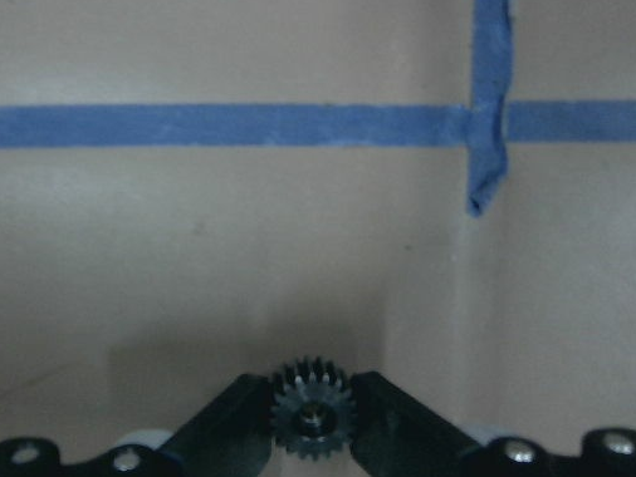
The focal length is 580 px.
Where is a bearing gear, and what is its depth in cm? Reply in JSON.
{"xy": [314, 406], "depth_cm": 13.2}
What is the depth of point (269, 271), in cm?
14.5
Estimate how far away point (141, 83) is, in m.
0.138
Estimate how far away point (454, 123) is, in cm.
14.1
